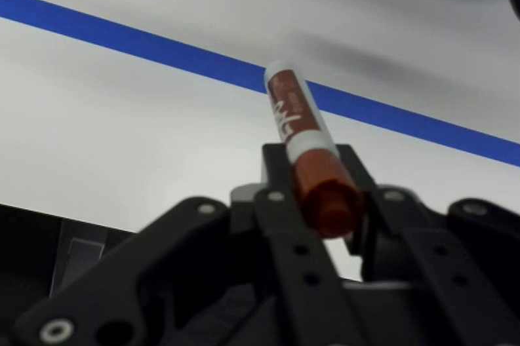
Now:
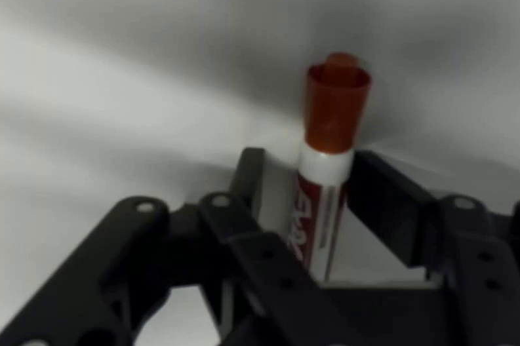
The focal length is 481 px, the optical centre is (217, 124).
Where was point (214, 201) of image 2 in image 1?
on the gripper
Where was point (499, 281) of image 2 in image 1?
on the gripper
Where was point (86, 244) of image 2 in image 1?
on the gripper
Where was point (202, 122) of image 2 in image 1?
out of view
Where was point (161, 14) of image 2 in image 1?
out of view
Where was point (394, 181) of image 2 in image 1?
on the gripper
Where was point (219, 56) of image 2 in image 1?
out of view
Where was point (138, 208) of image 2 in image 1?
on the gripper
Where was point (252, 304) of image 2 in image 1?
on the gripper
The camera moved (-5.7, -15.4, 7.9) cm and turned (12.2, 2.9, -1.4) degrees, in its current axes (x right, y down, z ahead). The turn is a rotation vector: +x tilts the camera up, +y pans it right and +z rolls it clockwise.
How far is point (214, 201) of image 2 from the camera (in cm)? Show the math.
In image 1: it moves with the camera, so can't triangulate
Estimated depth ≈ 12.4 cm
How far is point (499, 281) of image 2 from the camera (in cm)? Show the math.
In image 1: it moves with the camera, so can't triangulate
Estimated depth ≈ 8.8 cm
